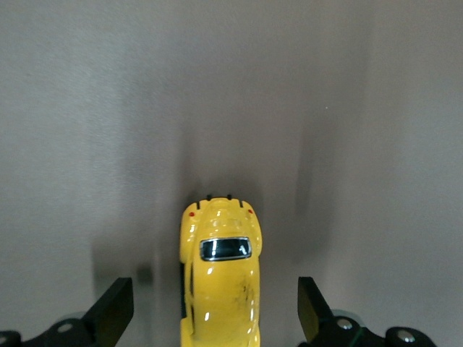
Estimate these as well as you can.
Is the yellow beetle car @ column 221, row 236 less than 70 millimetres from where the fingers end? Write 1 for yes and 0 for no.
1
